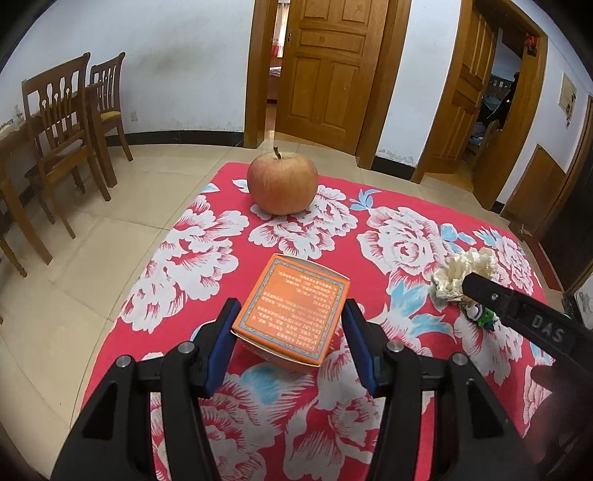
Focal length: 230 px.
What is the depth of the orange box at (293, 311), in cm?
10.8
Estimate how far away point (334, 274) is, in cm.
11.5
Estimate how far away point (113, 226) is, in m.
0.929
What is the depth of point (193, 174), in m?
1.299
